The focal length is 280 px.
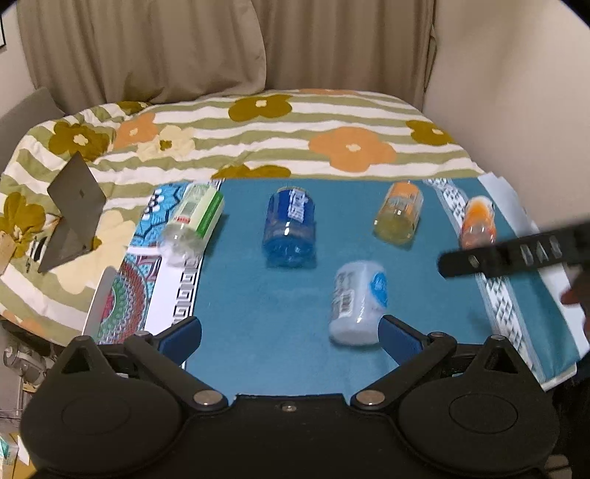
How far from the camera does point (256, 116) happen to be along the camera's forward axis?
3.194ft

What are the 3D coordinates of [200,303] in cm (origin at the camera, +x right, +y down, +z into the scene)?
(-11.0, 5.8, 32.3)

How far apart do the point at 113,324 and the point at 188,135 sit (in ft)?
2.857

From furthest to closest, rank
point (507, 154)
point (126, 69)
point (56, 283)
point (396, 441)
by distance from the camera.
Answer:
point (126, 69), point (507, 154), point (56, 283), point (396, 441)

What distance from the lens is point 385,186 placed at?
1.489 ft

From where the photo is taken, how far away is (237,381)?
26.6 centimetres

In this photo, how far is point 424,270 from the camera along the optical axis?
0.346 metres

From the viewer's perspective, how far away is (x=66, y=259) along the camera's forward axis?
0.569 meters

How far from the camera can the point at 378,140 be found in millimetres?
877

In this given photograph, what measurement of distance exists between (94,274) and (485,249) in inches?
29.43

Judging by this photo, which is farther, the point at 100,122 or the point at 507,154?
the point at 100,122

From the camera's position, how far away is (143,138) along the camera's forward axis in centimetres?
95.8

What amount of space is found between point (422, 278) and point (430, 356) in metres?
0.293

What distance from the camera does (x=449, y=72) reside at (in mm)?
931

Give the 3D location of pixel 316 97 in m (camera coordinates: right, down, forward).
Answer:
(0.117, -0.700, 1.065)

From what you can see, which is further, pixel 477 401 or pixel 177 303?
pixel 177 303

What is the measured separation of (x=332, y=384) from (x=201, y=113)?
3.712ft

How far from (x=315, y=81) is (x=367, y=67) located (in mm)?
301

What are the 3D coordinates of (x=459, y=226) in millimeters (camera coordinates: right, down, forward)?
(284, -49, 396)

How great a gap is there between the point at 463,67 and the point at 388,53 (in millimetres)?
447

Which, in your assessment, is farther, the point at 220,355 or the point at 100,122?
the point at 100,122

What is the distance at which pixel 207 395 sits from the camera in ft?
0.202

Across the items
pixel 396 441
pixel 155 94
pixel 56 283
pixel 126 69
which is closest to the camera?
pixel 396 441
